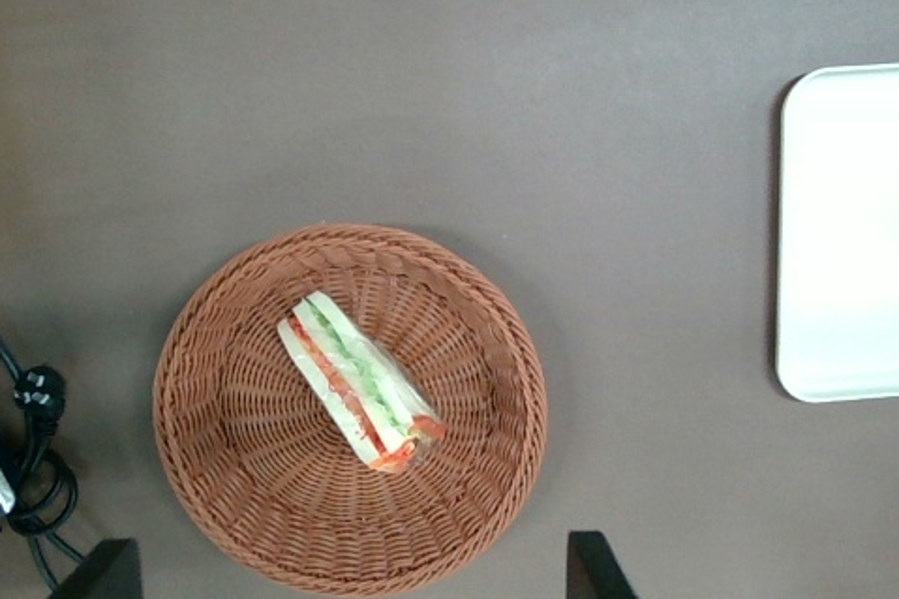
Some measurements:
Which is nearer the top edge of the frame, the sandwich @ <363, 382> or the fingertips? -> the sandwich @ <363, 382>
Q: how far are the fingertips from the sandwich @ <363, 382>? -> 13 in
